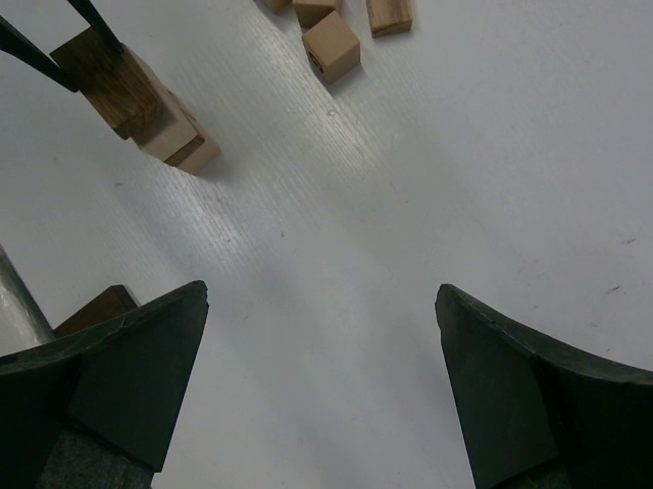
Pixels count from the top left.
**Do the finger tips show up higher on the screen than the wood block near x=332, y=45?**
No.

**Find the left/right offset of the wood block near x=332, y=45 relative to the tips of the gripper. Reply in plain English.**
Roughly 2mm right.

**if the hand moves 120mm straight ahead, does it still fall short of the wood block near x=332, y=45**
yes

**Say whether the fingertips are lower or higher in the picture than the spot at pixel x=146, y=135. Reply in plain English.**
In the picture, the fingertips appear lower than the spot at pixel x=146, y=135.

